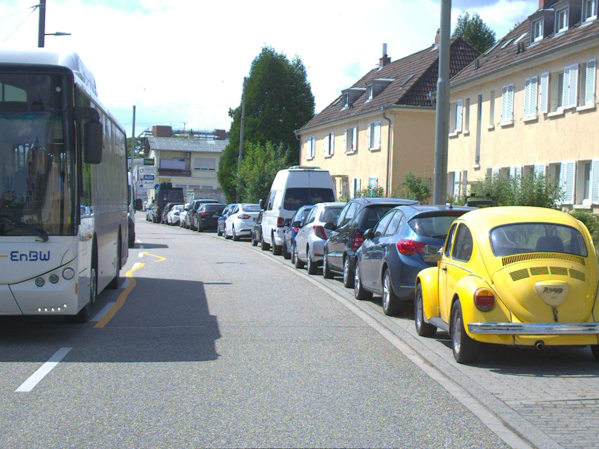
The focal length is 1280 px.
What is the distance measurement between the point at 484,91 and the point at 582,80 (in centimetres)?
1169

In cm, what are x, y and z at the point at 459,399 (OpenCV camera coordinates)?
(126, 137, 1014)

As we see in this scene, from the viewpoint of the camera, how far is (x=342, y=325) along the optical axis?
1603 cm

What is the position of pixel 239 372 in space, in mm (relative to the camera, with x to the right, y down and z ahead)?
(-547, 1341, 11654)

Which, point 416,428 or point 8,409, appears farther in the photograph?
point 8,409

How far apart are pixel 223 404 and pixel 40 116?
5313mm

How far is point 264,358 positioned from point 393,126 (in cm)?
5332

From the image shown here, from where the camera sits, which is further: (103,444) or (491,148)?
(491,148)

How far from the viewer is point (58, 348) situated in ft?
44.1

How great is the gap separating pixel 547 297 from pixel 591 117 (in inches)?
1093

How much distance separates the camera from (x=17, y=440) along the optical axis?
830 centimetres

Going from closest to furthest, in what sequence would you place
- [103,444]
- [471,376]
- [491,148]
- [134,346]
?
[103,444] < [471,376] < [134,346] < [491,148]

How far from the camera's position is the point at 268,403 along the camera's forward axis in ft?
32.4

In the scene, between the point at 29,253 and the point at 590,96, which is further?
the point at 590,96

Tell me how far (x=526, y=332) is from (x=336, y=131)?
6836 centimetres

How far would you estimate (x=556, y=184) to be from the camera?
37.0 meters

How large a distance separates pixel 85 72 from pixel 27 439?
821cm

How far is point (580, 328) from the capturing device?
11381 mm

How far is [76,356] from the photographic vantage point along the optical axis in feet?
41.6

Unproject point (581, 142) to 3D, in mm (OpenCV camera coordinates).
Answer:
(8601, -2476, 39153)

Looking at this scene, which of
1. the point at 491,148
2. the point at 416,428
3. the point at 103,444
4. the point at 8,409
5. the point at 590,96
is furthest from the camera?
the point at 491,148

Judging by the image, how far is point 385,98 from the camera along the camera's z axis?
7085 cm

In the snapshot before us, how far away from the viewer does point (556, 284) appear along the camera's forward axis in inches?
456
